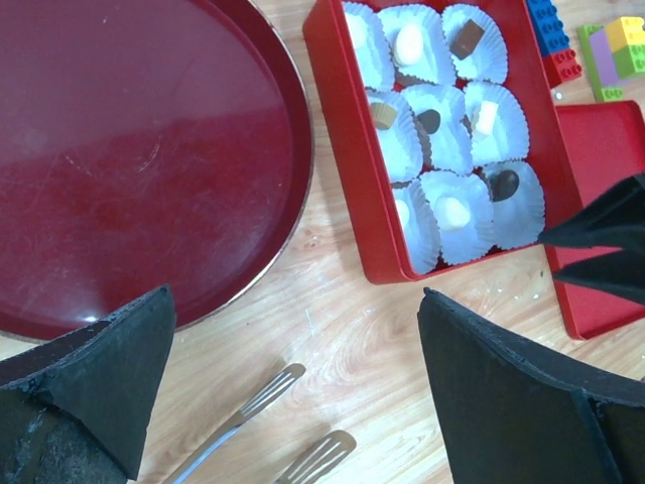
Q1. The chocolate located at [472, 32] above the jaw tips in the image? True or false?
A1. True.

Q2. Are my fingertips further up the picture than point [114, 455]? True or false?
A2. True.

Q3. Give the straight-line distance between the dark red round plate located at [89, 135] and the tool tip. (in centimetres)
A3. Approximately 24.0 cm.

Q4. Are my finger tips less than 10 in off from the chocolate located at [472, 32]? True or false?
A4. False.

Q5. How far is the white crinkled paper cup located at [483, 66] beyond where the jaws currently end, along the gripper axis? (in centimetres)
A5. Approximately 32.9 cm.

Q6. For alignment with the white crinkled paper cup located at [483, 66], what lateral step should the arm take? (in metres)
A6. Right: 0.182 m.

